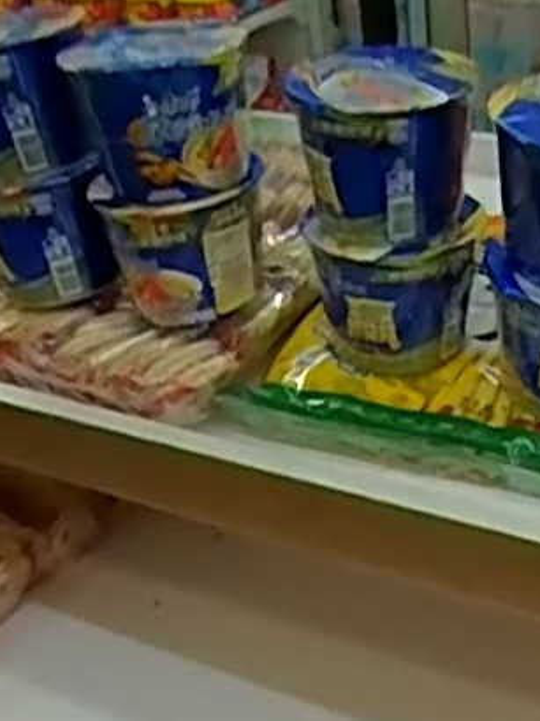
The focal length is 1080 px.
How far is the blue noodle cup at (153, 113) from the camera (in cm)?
78.8
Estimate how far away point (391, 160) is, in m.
0.696
